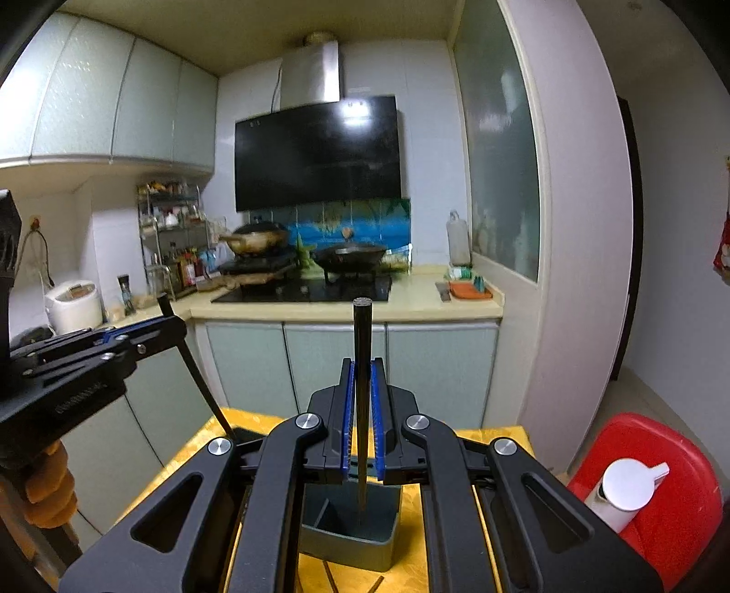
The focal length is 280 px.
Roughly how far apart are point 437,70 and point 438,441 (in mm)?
1666

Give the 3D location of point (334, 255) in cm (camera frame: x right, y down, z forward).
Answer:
(-9.9, -15.9, 99.8)

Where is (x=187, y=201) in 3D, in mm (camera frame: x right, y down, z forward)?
(-981, -547, 1287)

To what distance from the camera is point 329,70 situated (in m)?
1.094

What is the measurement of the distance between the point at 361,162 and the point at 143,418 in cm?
137.8

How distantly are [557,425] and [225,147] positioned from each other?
6.653 feet

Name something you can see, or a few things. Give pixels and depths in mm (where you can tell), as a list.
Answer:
- divided grey box [346,534]
- red stool [661,456]
- wok [351,256]: 1026 mm
- lidded pot [257,240]: 1097 mm
- black range hood [316,153]: 1183 mm
- white pump bottle [625,493]

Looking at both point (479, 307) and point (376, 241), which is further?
point (376, 241)

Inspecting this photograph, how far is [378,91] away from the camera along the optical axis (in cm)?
117.3

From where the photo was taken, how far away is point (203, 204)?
1443mm

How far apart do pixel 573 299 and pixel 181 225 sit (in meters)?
1.653

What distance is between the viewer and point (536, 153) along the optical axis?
19.61 inches

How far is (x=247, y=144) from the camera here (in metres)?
1.199

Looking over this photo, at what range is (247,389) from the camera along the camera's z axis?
1.078 metres

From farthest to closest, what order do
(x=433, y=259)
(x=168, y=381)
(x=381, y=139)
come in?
(x=433, y=259) > (x=381, y=139) > (x=168, y=381)

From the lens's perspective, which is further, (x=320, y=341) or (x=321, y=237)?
(x=321, y=237)

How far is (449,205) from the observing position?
129.8 centimetres

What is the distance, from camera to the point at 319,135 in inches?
45.50
